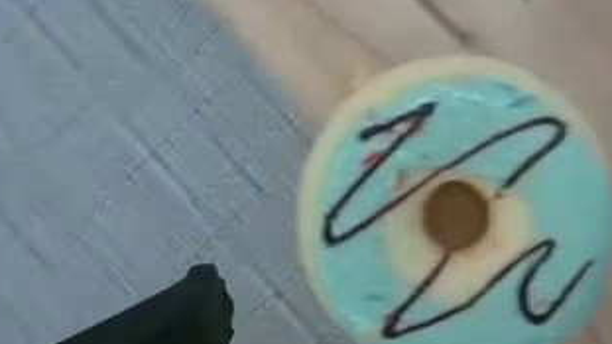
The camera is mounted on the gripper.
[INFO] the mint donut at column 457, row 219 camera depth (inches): 6
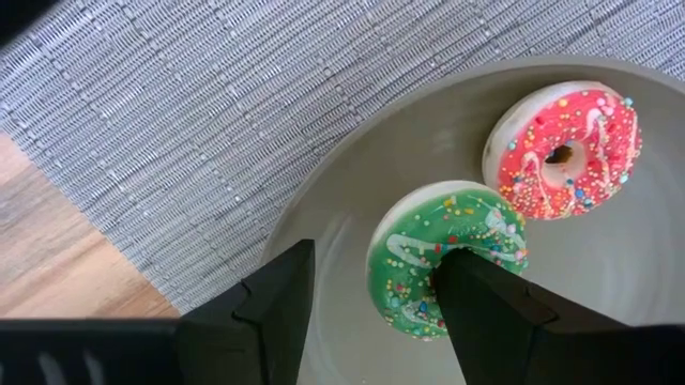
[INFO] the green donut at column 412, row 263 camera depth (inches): 4
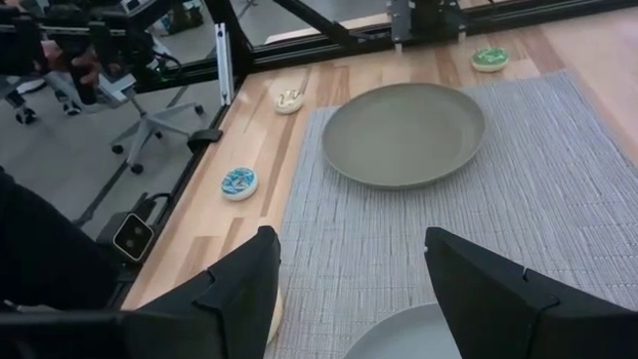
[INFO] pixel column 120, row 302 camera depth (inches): 14
